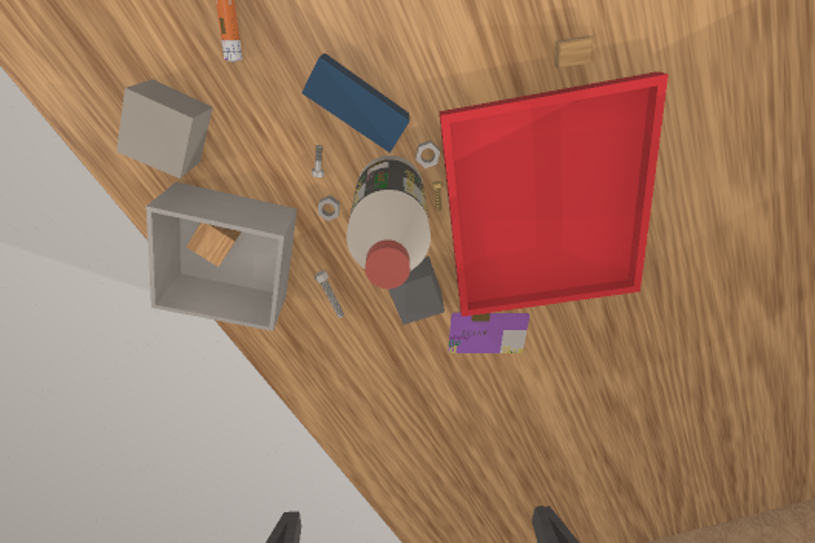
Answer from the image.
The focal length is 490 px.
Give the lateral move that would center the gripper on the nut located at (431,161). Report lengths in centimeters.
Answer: Something like 3.8 centimeters right.
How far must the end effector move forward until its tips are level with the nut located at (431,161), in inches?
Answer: Close to 14.5 inches.
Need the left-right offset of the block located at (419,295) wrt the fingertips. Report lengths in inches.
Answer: Roughly 1.1 inches right.
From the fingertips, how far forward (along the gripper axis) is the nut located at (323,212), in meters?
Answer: 0.374 meters in the pointing direction.
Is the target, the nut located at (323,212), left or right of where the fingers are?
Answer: Should be left.
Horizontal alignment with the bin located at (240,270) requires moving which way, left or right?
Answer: Easy: left.
